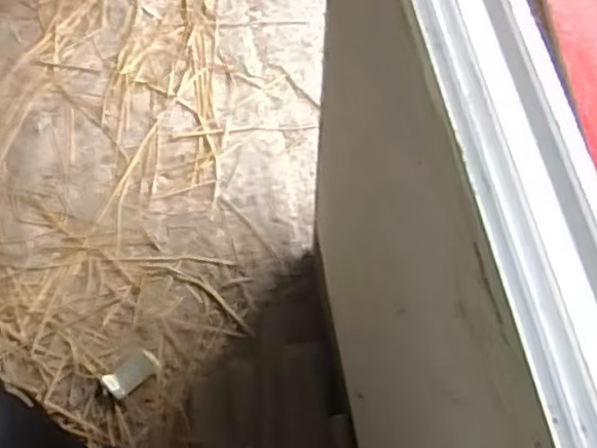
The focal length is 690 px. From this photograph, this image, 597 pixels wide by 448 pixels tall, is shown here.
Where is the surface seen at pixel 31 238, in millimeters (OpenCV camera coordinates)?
(-592, 34, 1472)

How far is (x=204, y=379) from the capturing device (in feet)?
4.431

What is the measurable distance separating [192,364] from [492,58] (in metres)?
1.054

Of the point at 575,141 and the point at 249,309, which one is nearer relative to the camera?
the point at 575,141

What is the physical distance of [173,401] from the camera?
4.399ft

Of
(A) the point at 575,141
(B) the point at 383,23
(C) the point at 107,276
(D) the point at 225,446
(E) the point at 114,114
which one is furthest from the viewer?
(E) the point at 114,114

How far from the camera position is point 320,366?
1262mm

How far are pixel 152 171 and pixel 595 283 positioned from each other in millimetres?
1257

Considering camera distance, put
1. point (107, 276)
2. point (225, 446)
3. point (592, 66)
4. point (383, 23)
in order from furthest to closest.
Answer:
point (107, 276) > point (225, 446) > point (383, 23) > point (592, 66)

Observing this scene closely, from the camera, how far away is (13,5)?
5.496 ft

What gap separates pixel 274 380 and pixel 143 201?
50.8 cm

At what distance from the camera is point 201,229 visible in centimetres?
149.2

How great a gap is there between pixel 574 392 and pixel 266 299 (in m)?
1.067

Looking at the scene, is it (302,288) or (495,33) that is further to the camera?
(302,288)

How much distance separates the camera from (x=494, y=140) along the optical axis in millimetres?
423

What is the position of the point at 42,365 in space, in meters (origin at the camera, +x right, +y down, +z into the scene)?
(-0.517, 0.286, 1.353)

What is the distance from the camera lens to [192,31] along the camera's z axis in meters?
1.669

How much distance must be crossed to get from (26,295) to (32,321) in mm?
66

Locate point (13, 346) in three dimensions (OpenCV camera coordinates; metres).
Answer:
(-0.582, 0.252, 1.363)

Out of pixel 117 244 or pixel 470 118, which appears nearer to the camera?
pixel 470 118

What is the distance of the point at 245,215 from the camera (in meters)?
1.511

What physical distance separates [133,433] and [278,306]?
377 mm

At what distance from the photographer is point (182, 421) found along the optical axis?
132.0cm
